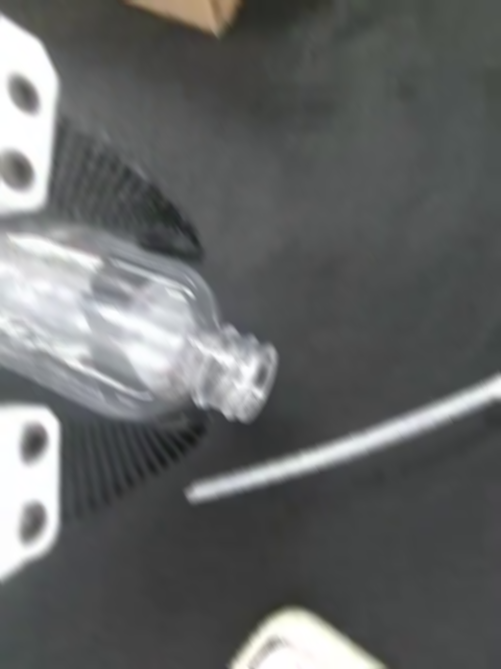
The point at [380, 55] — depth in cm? 14.4
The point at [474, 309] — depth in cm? 12.8
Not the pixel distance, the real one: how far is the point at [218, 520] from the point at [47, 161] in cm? 10.1
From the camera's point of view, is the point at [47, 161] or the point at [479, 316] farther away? point at [479, 316]
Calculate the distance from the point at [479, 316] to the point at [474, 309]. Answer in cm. 0.2
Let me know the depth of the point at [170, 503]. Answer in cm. 13.7
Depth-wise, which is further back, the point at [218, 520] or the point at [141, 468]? point at [218, 520]
